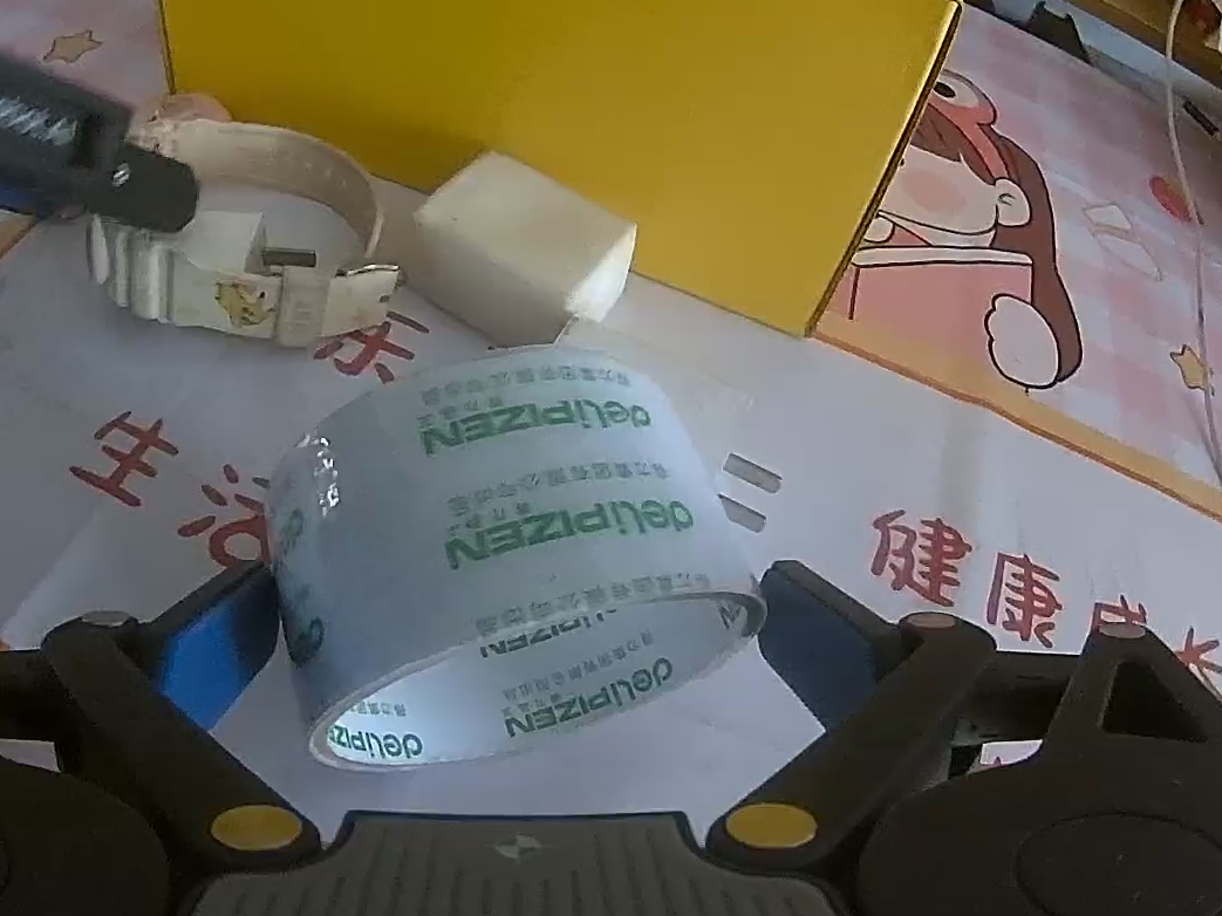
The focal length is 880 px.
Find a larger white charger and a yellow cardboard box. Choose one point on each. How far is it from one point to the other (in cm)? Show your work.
Larger white charger: at (505, 248), depth ≈ 22.6 cm
Yellow cardboard box: at (681, 26), depth ≈ 19.7 cm
Difference in the image plane ≈ 6.7 cm
Depth difference = 22.6 − 19.7 = 2.9 cm
Straight-line distance = √(difference in the image plane² + depth difference²) = √(6.7² + 2.9²) = 7.3 cm
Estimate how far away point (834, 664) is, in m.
0.102
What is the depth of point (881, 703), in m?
0.073
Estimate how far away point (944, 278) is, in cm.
28.1
